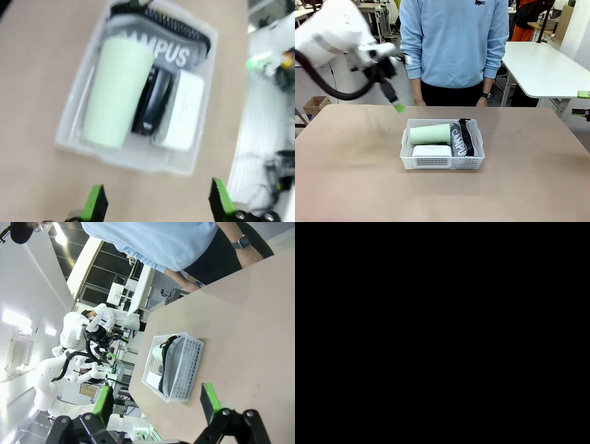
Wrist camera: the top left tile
The cup at (117, 90): how wide?
Options: 7.5 centimeters | 2.0 centimeters | 4.9 centimeters | 3.1 centimeters
7.5 centimeters

Tell me which of the black stapler at (153, 101) and the cup at (117, 90) is more distant from the lens.
Options: the black stapler | the cup
the black stapler

Q: distance between the black stapler at (153, 101) and the cup at (117, 90)?
Options: 7.7 centimeters | 16.8 centimeters
7.7 centimeters

